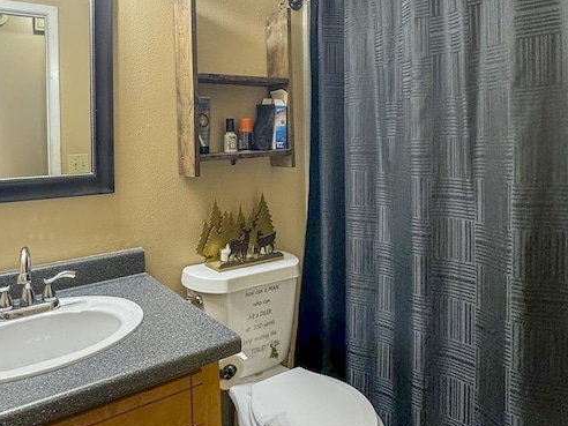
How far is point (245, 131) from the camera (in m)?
1.685
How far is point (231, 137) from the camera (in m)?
1.647
